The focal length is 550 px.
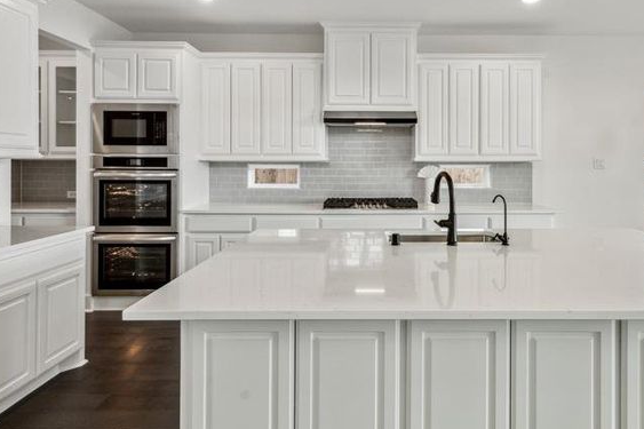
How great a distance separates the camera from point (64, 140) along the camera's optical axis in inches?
211

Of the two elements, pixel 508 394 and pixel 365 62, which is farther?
pixel 365 62

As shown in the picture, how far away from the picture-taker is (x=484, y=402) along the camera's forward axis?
1787 mm

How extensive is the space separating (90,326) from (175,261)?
780 mm

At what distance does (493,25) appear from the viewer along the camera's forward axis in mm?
4834

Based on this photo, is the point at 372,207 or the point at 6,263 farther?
the point at 372,207

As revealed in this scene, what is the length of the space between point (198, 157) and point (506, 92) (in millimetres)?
2879

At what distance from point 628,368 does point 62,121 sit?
5.13 meters

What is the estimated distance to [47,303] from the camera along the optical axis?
3222mm

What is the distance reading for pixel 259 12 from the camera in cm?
452

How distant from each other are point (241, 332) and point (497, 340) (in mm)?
821

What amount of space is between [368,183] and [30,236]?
2.99 meters

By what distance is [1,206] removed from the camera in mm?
3593

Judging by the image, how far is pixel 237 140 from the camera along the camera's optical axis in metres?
5.05

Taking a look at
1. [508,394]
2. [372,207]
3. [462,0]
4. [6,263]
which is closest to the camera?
[508,394]

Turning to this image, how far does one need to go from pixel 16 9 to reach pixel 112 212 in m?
1.99

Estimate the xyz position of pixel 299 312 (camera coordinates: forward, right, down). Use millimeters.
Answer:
(1605, -60, 277)

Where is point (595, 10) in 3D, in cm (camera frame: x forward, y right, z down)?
(420, 227, -168)

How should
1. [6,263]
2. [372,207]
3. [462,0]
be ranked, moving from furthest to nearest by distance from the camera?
[372,207], [462,0], [6,263]

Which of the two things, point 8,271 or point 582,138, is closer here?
point 8,271

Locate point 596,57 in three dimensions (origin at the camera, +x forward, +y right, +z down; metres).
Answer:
(5.08, 2.73, -1.55)

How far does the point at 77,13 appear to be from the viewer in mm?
4427

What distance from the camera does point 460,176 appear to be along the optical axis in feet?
17.5
